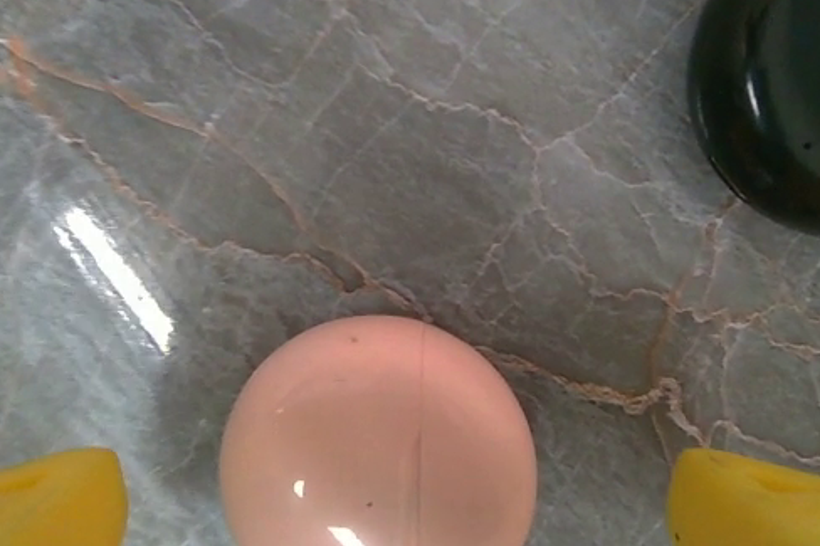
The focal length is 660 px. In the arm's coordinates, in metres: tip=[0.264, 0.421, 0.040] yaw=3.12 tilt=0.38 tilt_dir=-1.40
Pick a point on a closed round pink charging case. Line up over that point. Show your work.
Closed round pink charging case: pixel (377, 472)
Spot straight below the gripper: (397, 469)
Offset right in the picture ≈ -0.003 m
Offset up in the picture ≈ 0.000 m
Picture right, in the arm's axes = (cos(yaw), sin(yaw)) = (cos(3.12), sin(3.12)) = (-1.000, 0.022)
Picture up, in the arm's axes = (-sin(yaw), cos(yaw)) = (-0.022, -1.000)
Move = offset right × picture right + offset up × picture up = -0.003 × (-1.000, 0.022) + 0.000 × (-0.022, -1.000) = (0.003, 0.000) m
Goal = tip + move = (0.264, 0.421) + (0.003, 0.000) = (0.267, 0.421) m
Length of the move = √(0.003² + 0.000²) = 0.003 m
Lined up to begin with (within 0.02 m)? 0.003 < 0.02, so yes
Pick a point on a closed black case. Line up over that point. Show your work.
Closed black case: pixel (815, 52)
Spot straight below the gripper: (397, 469)
Offset right in the picture ≈ 0.056 m
Offset up in the picture ≈ 0.059 m
Picture right, in the arm's axes = (cos(yaw), sin(yaw)) = (cos(3.12), sin(3.12)) = (-1.000, 0.022)
Picture up, in the arm's axes = (-sin(yaw), cos(yaw)) = (-0.022, -1.000)
Move = offset right × picture right + offset up × picture up = 0.056 × (-1.000, 0.022) + 0.059 × (-0.022, -1.000) = (-0.057, -0.058) m
Goal = tip + move = (0.264, 0.421) + (-0.057, -0.058) = (0.207, 0.363) m
Length of the move = √((-0.057)² + (-0.058)²) = 0.081 m
Lined up to begin with (within 0.02 m)? 0.081 ≥ 0.02, so no
